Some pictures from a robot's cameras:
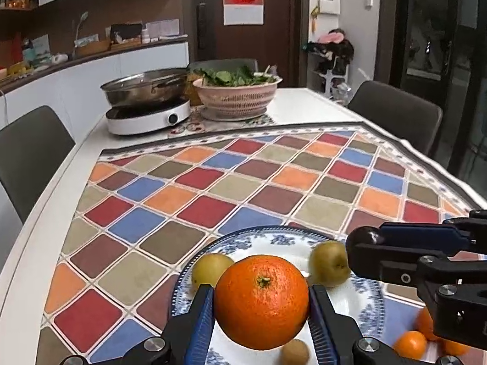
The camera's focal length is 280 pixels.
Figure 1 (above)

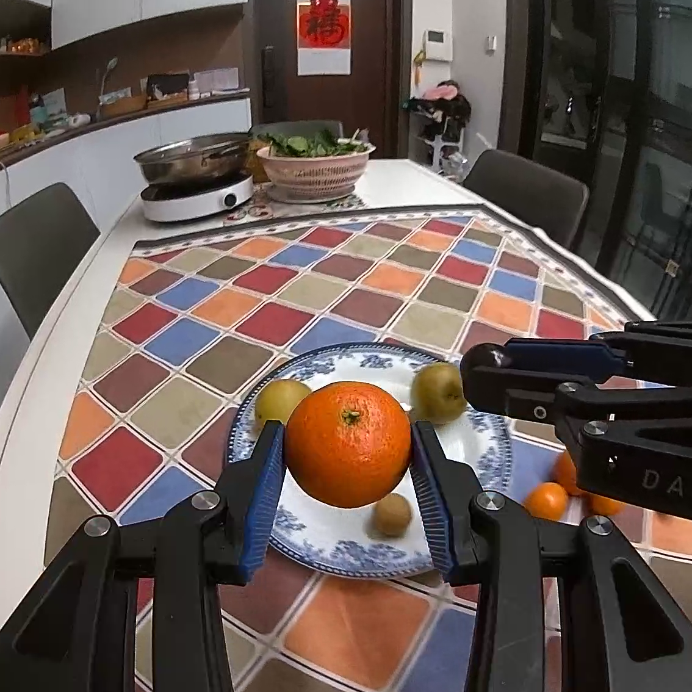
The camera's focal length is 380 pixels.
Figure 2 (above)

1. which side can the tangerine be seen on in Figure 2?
right
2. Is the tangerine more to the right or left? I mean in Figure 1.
right
